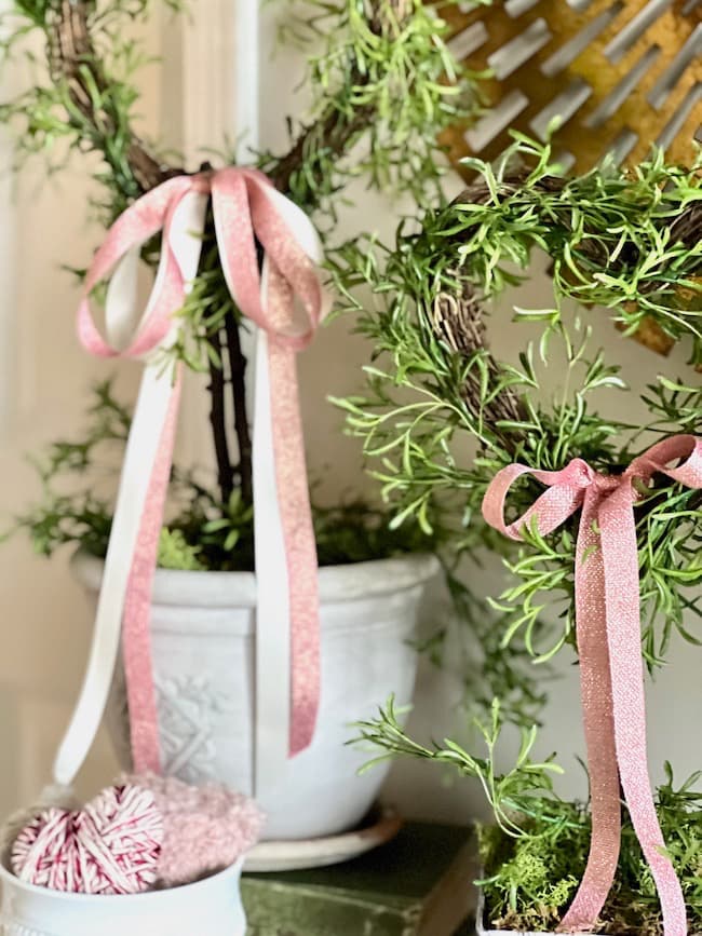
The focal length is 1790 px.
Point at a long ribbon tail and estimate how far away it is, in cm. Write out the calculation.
Position in the image: (594, 728)
Edges: (591, 488), (594, 925)
Span in the image = √((594 − 591)² + (925 − 488)²) = 437 px
Physical span ≈ 17.8 cm
Depth = focal length × physical span ÷ span in the image = 1790 × 17.8 ÷ 437 = 72.9 cm
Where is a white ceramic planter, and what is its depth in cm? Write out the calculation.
Position in the image: (226, 683)
Edges: (112, 693), (414, 674)
Span in the image = √((414 − 112)² + (693 − 674)²) = 303 px
Physical span ≈ 14.4 cm
Depth = focal length × physical span ÷ span in the image = 1790 × 14.4 ÷ 303 = 85.1 cm
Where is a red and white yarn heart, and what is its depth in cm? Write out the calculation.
Position in the image: (94, 845)
Edges: (12, 864), (162, 829)
Span in the image = √((162 − 12)² + (864 − 829)²) = 154 px
Physical span ≈ 6.6 cm
Depth = focal length × physical span ÷ span in the image = 1790 × 6.6 ÷ 154 = 76.7 cm
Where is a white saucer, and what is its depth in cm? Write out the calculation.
Position in the image: (323, 848)
Edges: (244, 866), (400, 828)
Span in the image = √((400 − 244)² + (866 − 828)²) = 161 px
Physical span ≈ 7.9 cm
Depth = focal length × physical span ÷ span in the image = 1790 × 7.9 ÷ 161 = 87.8 cm
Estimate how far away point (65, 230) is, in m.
1.053
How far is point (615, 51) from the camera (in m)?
0.849
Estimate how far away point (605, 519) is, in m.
0.717
